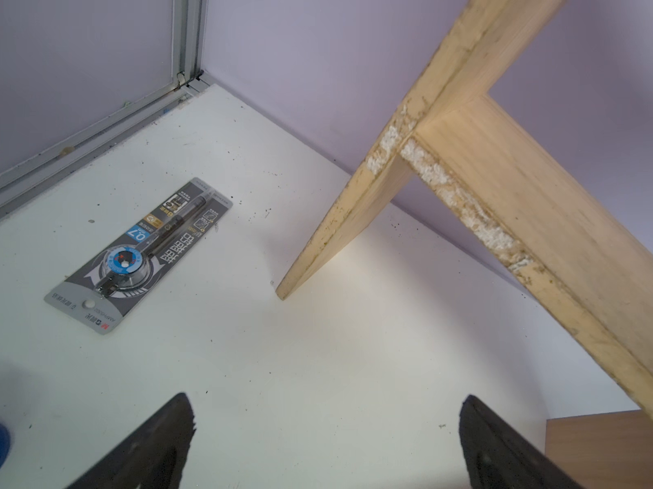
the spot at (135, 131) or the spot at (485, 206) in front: spot at (485, 206)
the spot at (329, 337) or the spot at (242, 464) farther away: spot at (329, 337)
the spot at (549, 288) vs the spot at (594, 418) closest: spot at (549, 288)
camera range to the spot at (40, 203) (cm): 25.8
